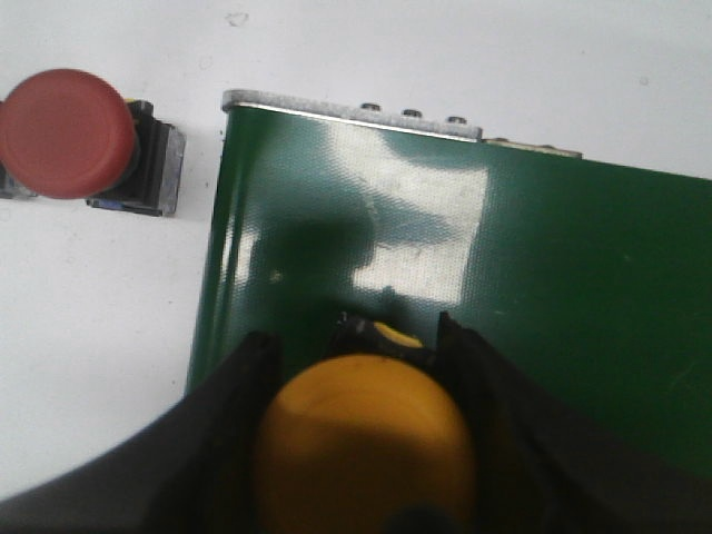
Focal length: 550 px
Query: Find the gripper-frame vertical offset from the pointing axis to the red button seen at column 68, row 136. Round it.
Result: It's 5 centimetres up.
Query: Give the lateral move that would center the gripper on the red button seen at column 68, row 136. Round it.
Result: Should be 8 centimetres to the left.
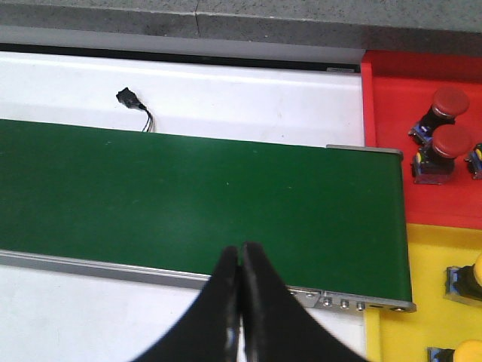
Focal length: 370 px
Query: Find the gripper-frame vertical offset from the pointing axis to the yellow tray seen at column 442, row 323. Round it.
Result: It's 19 centimetres down.
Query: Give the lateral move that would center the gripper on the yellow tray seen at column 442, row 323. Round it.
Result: Should be 19 centimetres to the right.
